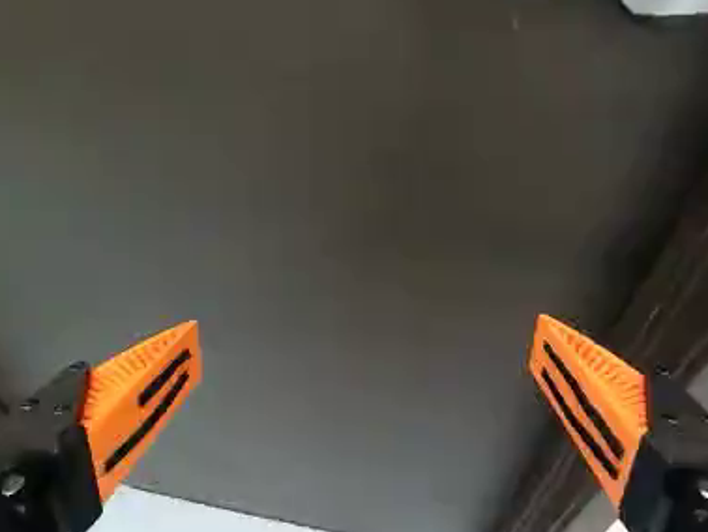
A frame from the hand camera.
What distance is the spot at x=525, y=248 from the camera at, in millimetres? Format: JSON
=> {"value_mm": 372}
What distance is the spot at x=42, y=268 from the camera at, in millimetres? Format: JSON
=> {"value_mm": 520}
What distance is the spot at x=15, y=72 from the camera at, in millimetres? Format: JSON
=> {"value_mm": 354}
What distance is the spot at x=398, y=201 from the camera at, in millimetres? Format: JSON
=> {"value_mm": 365}
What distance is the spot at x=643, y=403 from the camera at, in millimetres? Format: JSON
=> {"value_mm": 130}
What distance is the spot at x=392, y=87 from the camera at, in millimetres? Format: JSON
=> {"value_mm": 303}
